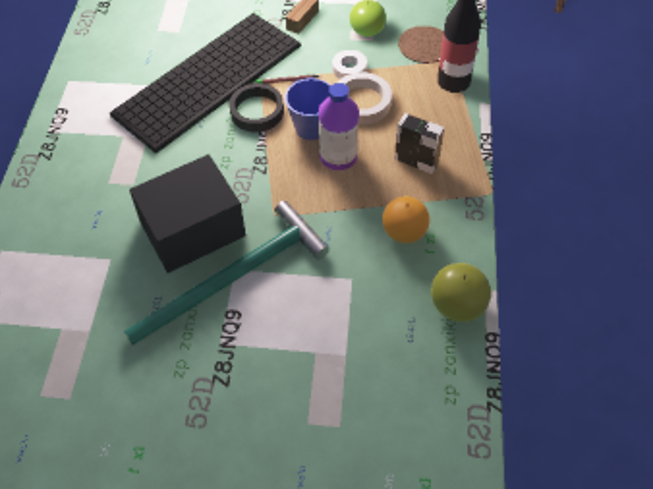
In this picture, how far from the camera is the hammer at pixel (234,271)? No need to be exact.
1.2 metres
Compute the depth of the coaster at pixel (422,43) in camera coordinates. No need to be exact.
1.5 metres
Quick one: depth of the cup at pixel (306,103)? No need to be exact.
1.4 metres
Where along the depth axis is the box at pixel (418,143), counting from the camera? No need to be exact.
1.3 metres
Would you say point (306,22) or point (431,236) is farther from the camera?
Point (306,22)
